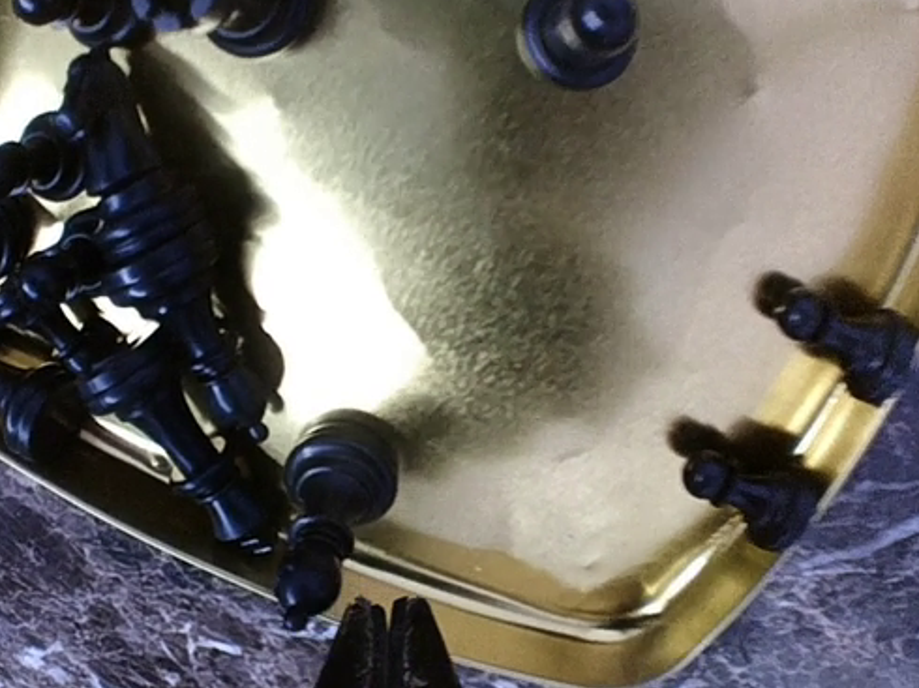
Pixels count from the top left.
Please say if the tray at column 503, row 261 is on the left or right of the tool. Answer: right
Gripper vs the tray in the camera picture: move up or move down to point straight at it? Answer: up
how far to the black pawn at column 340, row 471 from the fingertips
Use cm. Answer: 2.6
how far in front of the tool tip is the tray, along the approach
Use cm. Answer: 2.6
